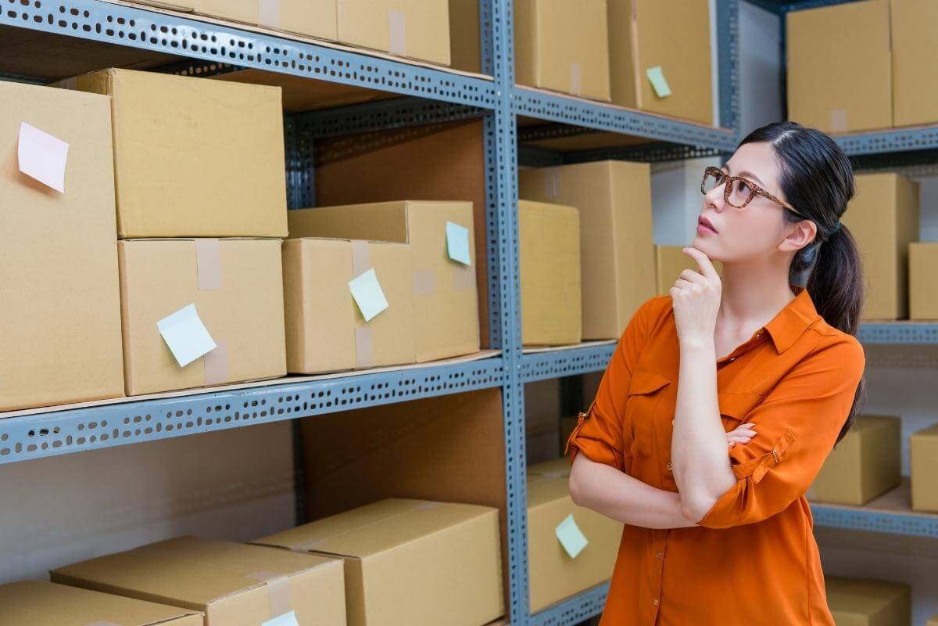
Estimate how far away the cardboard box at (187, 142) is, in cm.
163.2
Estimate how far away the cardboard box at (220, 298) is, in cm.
164.3
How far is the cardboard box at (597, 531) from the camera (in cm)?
242.6
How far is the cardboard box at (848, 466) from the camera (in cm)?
305.1
